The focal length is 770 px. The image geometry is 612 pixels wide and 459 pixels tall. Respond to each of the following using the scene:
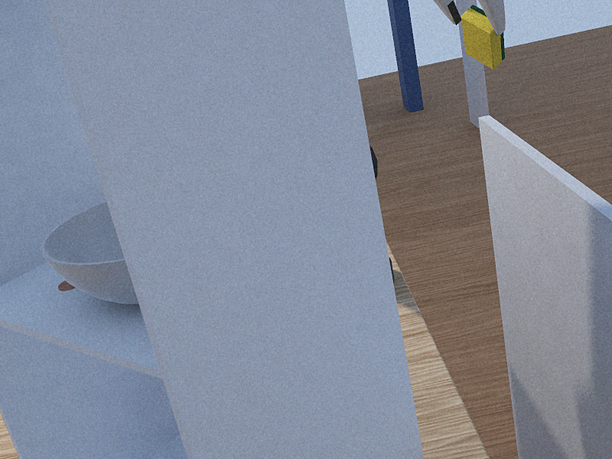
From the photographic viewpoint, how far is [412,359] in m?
0.93

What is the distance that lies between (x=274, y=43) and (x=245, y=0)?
39 mm

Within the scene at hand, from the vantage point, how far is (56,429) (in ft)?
2.45

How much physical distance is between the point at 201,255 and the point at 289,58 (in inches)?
6.25

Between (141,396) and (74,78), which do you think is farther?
(141,396)

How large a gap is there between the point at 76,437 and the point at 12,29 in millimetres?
395

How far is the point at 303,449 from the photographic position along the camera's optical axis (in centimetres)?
60.5

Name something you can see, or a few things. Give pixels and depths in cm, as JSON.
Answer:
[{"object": "sponge", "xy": [482, 38], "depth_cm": 112.1}]

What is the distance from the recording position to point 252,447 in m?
0.56

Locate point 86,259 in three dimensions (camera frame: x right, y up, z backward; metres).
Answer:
(-0.182, -0.025, -0.633)

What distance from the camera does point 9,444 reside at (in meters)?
0.94

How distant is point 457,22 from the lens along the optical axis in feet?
3.81

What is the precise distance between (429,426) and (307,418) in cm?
24.8

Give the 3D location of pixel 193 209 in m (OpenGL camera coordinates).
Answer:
(-0.072, 0.013, -0.493)

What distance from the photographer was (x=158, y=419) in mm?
846

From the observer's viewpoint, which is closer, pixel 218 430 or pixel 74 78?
pixel 74 78

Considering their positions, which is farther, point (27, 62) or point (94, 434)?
point (94, 434)

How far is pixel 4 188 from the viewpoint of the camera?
0.68 metres
